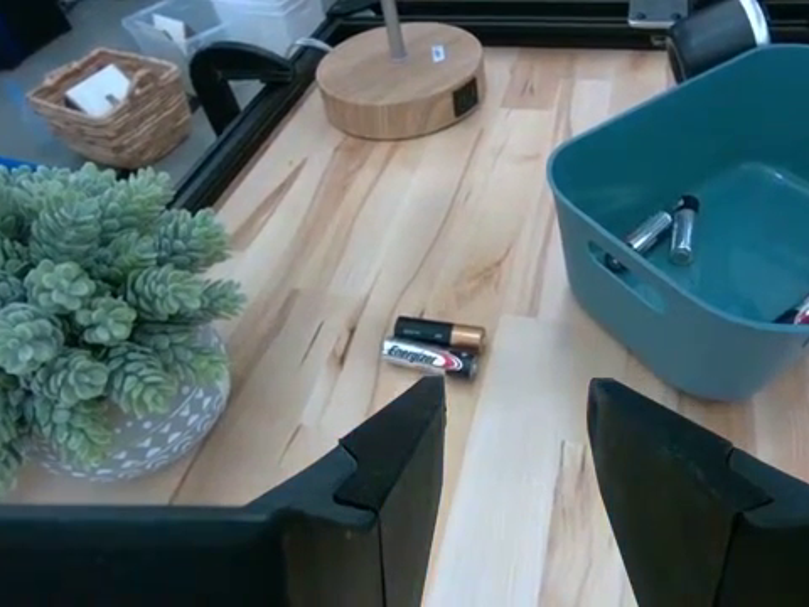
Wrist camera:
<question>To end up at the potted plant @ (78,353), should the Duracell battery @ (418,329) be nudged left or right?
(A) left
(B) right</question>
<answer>A</answer>
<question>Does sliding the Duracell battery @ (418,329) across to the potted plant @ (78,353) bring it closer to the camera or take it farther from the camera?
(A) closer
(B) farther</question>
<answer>A</answer>
